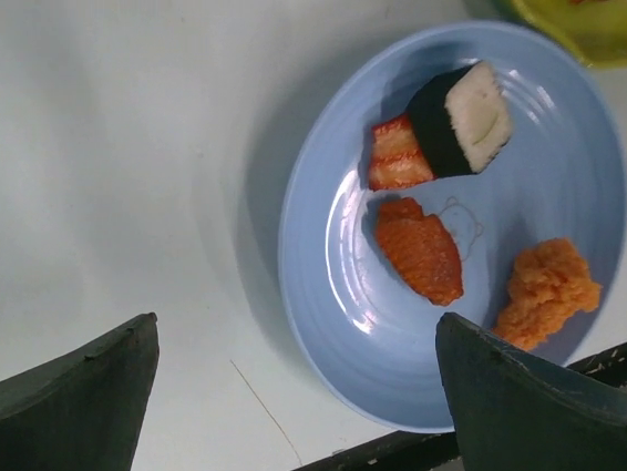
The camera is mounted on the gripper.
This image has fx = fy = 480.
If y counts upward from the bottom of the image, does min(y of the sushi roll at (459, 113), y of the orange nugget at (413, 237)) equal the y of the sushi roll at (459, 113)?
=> no
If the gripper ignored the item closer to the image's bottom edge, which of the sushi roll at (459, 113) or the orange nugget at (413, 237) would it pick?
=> the sushi roll
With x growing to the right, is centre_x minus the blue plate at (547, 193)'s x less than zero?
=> yes
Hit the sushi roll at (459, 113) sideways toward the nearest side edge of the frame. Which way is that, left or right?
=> right
